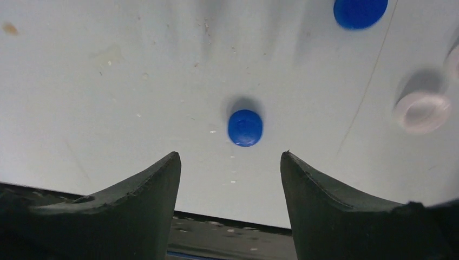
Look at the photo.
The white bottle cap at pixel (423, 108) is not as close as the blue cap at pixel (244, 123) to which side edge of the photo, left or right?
left
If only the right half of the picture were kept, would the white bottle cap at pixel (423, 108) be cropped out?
no
